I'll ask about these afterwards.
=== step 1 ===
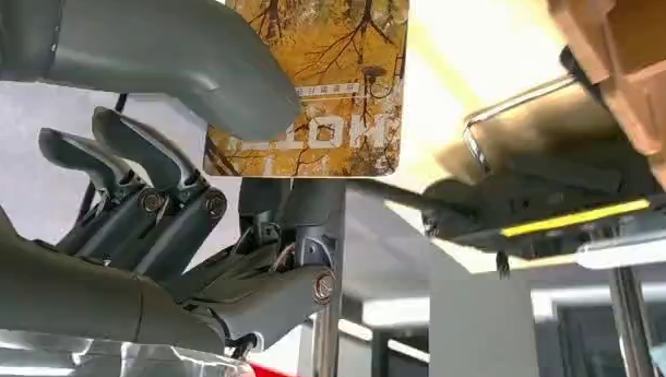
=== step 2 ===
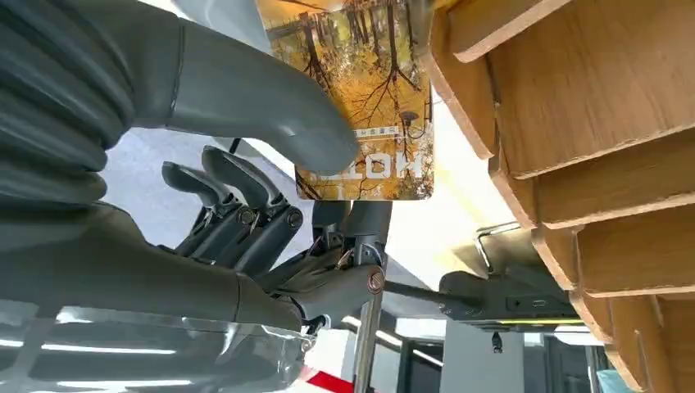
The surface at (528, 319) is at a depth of 26.3 cm.
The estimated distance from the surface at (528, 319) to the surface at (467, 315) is 4.6 cm.
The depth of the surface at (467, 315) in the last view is 29.0 cm.
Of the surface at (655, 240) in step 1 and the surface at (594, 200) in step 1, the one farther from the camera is the surface at (655, 240) in step 1.
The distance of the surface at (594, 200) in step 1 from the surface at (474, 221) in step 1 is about 6.6 cm.
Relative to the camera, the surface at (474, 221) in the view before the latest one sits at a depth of 30.3 cm.
